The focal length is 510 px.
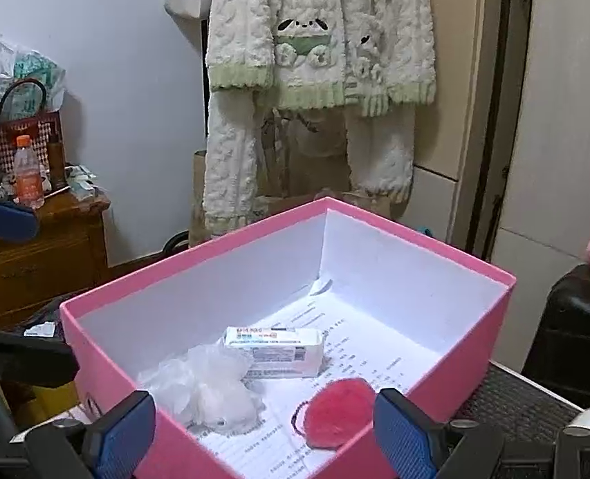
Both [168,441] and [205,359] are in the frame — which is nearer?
[168,441]

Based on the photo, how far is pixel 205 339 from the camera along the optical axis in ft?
1.45

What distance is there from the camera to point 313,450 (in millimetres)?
359

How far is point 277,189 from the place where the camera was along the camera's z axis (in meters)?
1.65

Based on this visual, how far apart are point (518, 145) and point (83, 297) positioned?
3.282 ft

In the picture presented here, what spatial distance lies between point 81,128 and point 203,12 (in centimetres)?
49.4

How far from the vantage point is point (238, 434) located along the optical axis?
14.41 inches

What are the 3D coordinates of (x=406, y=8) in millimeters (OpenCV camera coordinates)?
(262, -538, 1095)

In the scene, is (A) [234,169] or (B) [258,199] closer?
(A) [234,169]

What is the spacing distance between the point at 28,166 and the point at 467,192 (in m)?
1.10

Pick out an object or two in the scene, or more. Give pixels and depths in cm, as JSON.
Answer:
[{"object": "cluttered wooden cabinet", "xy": [28, 262], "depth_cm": 108.1}, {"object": "box", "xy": [201, 476], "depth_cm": 23.7}, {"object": "white fleece robe", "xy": [319, 13], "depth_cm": 98.6}]

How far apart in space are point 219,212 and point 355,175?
42.5 centimetres

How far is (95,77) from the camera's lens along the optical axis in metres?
1.39

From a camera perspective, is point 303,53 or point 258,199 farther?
point 258,199

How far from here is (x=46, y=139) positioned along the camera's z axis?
1120 millimetres

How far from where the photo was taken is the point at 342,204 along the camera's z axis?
498mm

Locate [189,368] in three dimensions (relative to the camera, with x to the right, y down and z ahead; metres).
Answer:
(-0.078, 0.095, 0.368)

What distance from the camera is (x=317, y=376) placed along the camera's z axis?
0.43 m
